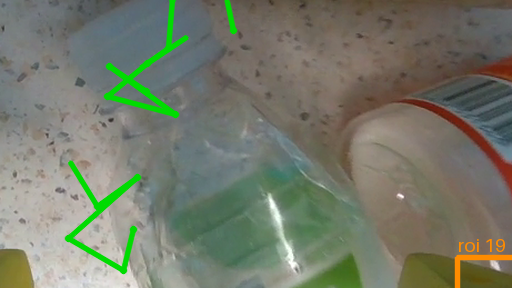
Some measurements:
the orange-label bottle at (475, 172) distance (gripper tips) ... 6.3 cm
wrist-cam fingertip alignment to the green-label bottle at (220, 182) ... 0.1 cm right, 2.0 cm up
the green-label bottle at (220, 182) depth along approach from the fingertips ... 0.6 cm
